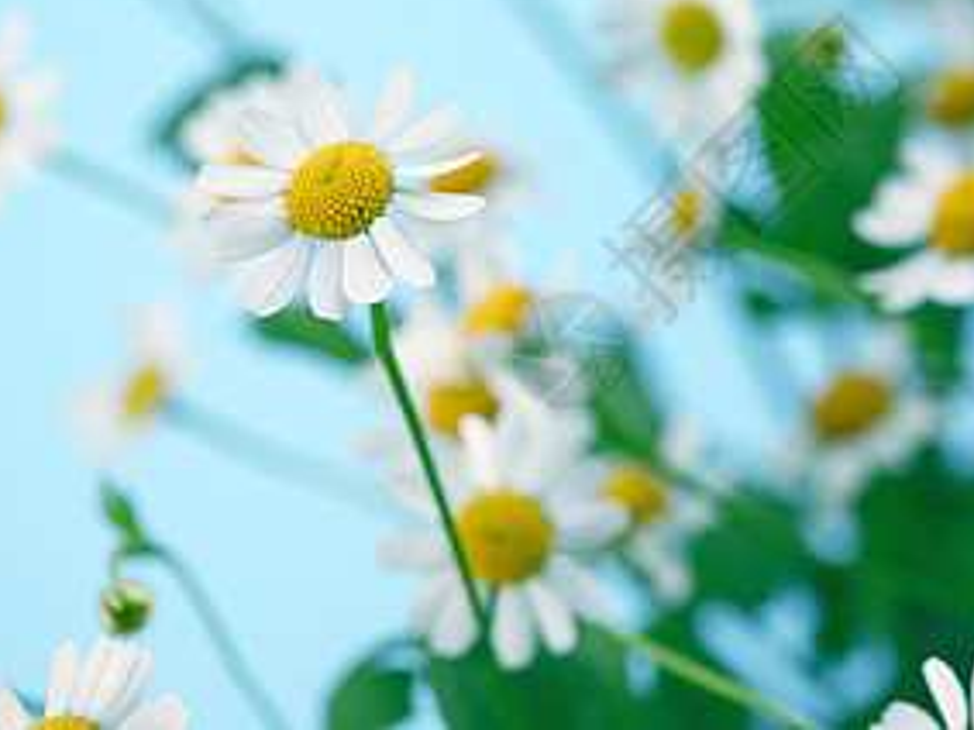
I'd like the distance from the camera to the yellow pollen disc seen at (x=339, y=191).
20.9 centimetres
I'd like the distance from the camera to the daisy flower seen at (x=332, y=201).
20.9 centimetres
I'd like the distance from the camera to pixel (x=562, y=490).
24.5 centimetres
